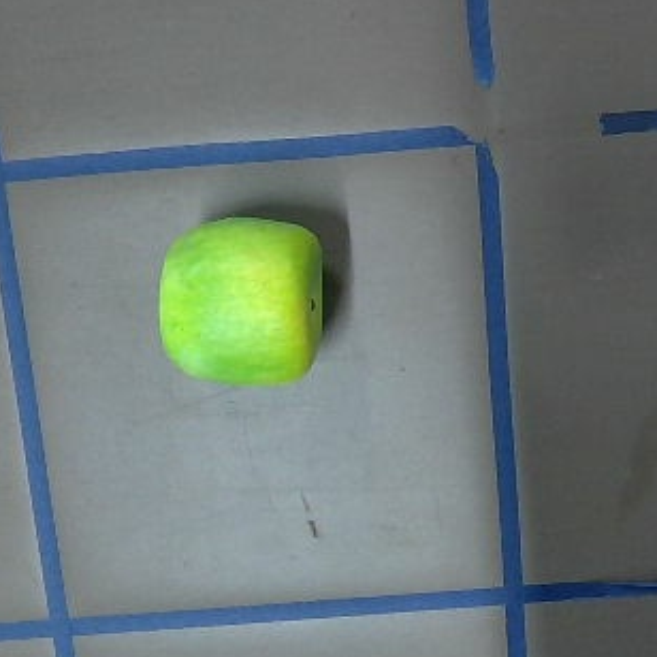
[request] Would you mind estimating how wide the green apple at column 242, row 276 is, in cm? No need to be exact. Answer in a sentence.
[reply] Side to side, the width of the green apple at column 242, row 276 is about 7 cm.
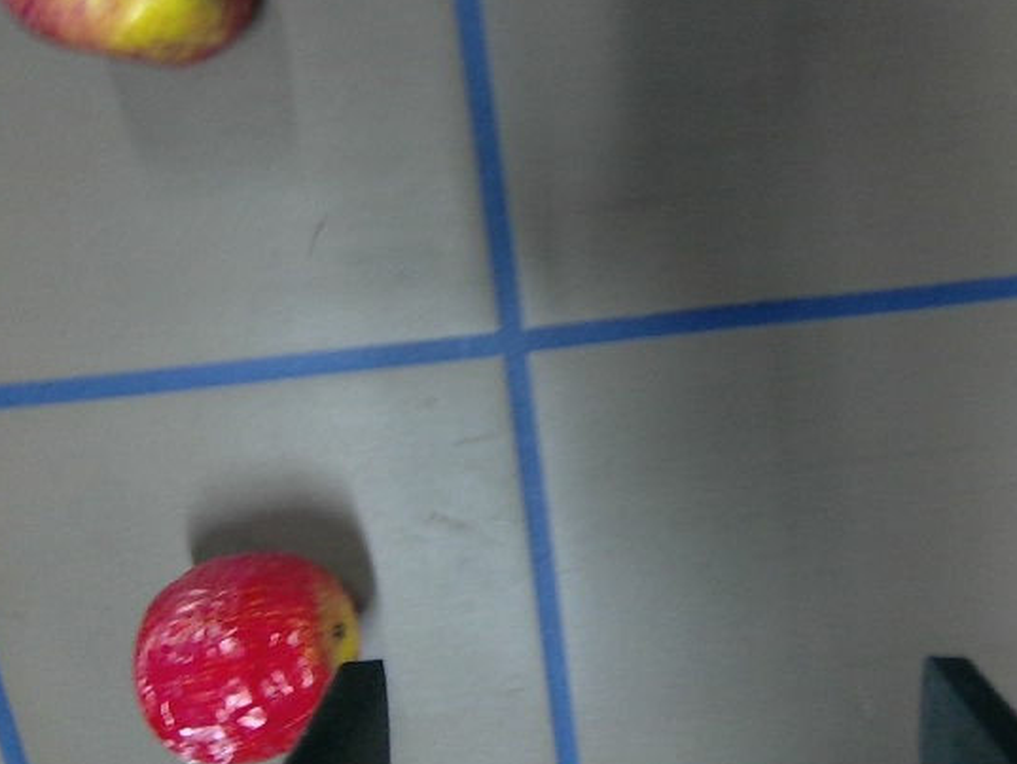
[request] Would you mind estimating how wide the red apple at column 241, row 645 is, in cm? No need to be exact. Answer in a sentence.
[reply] Side to side, the width of the red apple at column 241, row 645 is about 8 cm.
